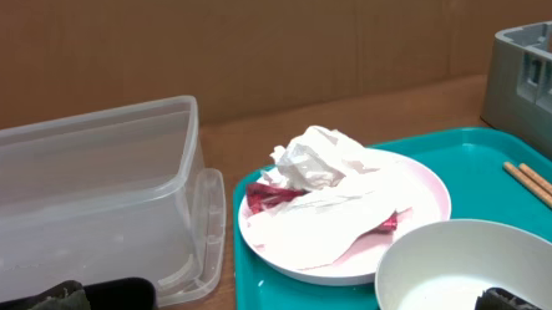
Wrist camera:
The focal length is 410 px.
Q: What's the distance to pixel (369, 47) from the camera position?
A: 0.592 metres.
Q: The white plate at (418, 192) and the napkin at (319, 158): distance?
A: 0.106 metres.
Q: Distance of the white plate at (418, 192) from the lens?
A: 0.369 metres.
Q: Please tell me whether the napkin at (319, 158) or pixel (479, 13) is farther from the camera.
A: Pixel (479, 13).
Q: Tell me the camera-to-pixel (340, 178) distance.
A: 0.343 metres.
